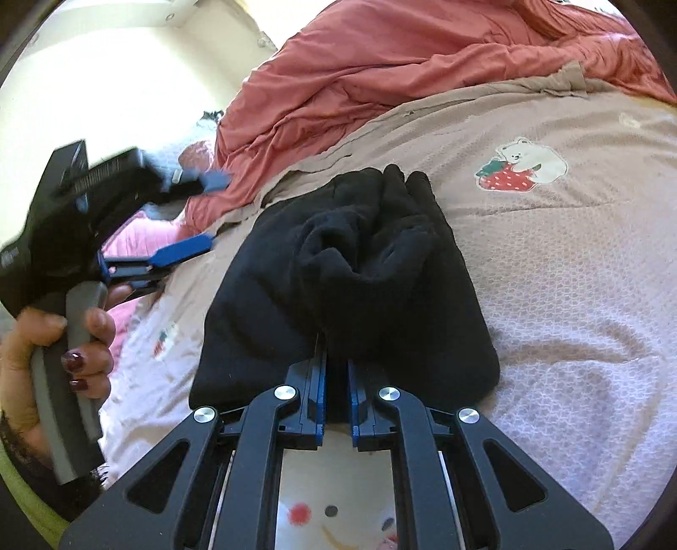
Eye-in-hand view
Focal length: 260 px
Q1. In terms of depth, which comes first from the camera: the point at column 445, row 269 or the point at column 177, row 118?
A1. The point at column 445, row 269

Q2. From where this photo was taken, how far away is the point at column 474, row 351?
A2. 9.7cm

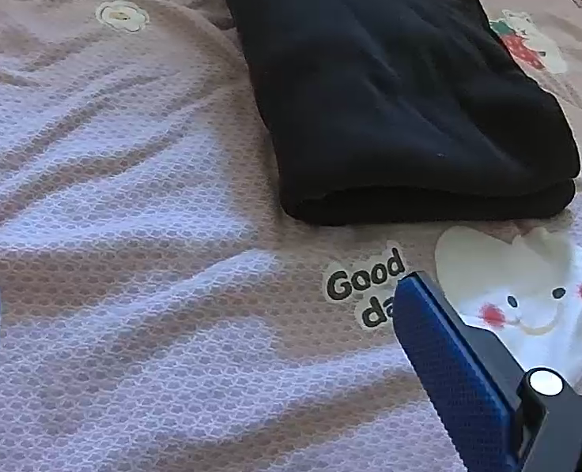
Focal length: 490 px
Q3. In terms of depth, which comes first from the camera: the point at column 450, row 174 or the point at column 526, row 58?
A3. The point at column 450, row 174

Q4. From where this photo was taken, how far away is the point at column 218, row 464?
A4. 14.9cm

